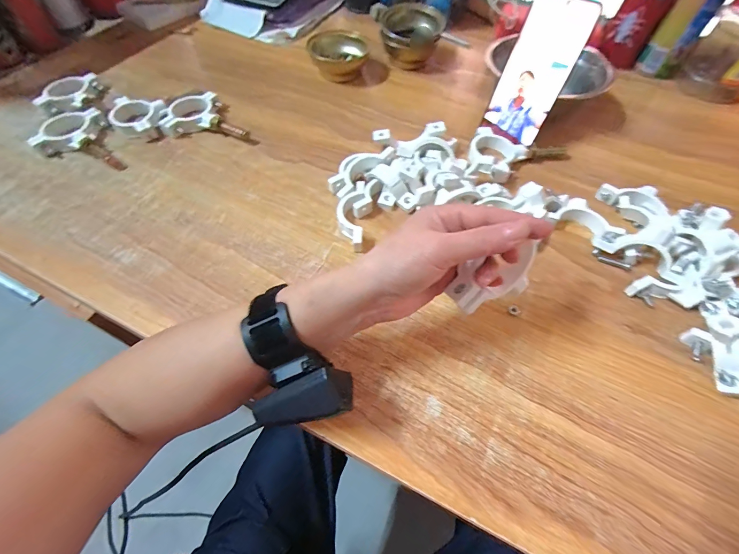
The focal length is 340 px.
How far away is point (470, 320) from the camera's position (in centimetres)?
32.0

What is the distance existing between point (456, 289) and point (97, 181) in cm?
44.7

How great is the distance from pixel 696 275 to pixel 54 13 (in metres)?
1.005

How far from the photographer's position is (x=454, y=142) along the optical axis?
0.436 meters

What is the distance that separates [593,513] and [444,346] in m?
0.155

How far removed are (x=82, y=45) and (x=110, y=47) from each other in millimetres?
41

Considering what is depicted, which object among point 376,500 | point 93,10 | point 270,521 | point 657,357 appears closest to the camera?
point 657,357

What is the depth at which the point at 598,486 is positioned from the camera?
250 mm

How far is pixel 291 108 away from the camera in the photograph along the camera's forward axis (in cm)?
51.4

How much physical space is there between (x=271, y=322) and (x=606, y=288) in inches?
12.84

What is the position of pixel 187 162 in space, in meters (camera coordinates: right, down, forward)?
(-0.232, -0.146, 0.431)

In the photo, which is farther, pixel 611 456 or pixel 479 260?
pixel 611 456

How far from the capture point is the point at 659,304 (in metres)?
0.333

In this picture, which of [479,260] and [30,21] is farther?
[30,21]

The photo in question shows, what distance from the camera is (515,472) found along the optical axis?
0.834ft

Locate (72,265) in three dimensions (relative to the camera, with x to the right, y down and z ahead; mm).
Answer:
(-303, -12, 344)

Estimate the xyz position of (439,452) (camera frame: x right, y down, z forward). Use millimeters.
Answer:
(54, 135, 260)

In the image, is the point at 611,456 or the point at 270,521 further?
the point at 270,521

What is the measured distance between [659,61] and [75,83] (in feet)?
2.985

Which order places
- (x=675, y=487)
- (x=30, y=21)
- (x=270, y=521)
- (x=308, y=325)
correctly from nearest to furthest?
(x=308, y=325), (x=675, y=487), (x=270, y=521), (x=30, y=21)

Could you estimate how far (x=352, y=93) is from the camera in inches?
21.58

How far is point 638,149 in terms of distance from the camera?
47.7 centimetres

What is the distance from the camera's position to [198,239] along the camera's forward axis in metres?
0.367
